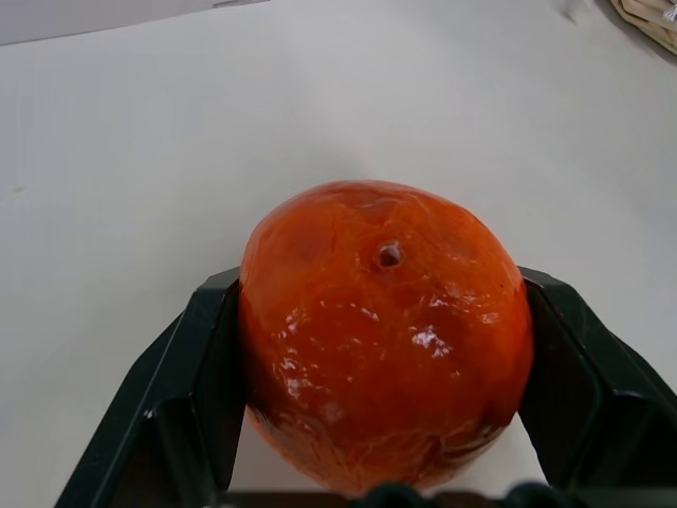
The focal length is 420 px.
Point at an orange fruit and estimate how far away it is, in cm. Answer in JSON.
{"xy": [386, 318], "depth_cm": 6.4}
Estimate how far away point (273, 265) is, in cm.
7.2
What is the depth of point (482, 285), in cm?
6.9
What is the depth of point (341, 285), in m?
0.066
